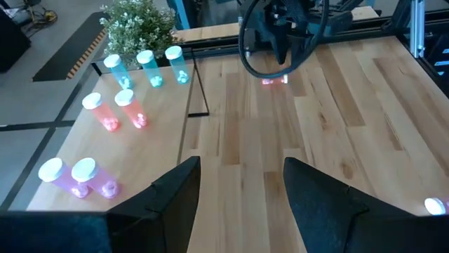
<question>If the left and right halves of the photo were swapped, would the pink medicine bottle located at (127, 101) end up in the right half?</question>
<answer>yes</answer>
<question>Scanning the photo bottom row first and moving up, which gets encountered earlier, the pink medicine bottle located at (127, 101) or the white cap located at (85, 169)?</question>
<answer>the white cap</answer>
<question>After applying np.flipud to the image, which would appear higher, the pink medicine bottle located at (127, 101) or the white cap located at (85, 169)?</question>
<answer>the white cap</answer>
